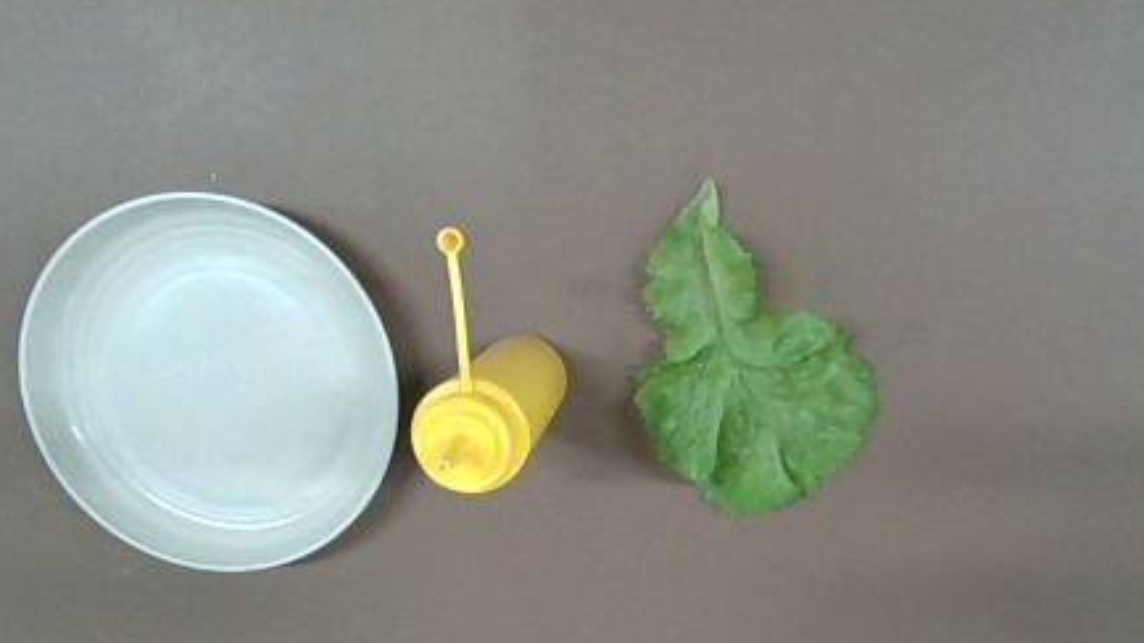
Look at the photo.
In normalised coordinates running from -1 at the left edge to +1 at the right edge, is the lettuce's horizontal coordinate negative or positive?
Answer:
Positive.
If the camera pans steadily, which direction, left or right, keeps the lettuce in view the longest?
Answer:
Right.
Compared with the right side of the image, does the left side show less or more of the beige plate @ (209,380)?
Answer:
More.
